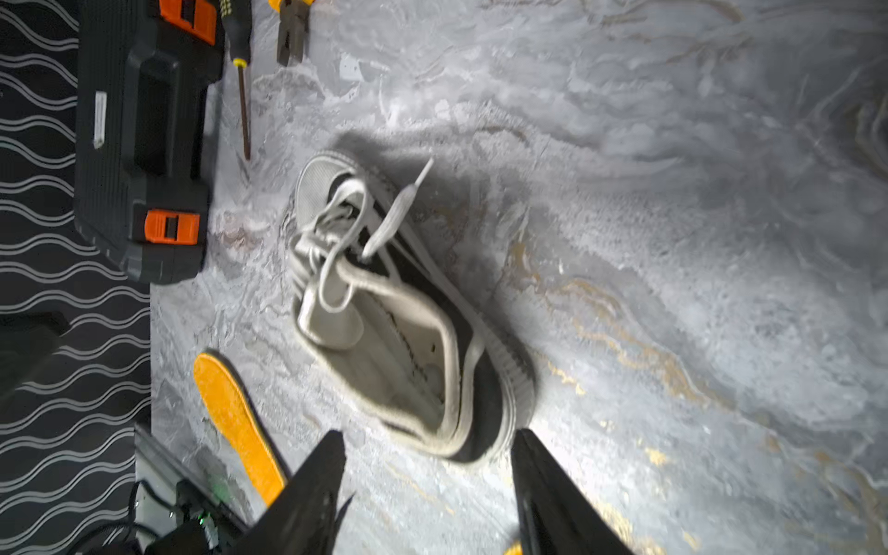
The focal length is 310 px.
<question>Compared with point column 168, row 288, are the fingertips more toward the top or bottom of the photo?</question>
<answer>bottom</answer>
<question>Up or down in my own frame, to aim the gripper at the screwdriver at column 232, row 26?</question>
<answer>up</answer>
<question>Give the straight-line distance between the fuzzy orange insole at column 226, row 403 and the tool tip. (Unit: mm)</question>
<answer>396mm</answer>
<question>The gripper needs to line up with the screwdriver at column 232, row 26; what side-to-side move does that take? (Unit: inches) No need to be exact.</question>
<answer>left: 9in</answer>
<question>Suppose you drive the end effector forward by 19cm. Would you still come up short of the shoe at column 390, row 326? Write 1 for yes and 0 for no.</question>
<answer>0</answer>
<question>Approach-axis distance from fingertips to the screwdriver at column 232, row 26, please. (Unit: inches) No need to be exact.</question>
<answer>14in</answer>
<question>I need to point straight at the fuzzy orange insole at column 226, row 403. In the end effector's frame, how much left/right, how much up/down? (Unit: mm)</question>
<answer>left: 254mm / down: 219mm</answer>
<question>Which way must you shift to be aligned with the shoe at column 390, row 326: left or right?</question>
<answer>left</answer>
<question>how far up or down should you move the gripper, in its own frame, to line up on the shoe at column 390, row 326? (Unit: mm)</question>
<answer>down: 44mm</answer>
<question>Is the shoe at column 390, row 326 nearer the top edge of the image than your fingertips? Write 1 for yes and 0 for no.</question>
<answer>1</answer>
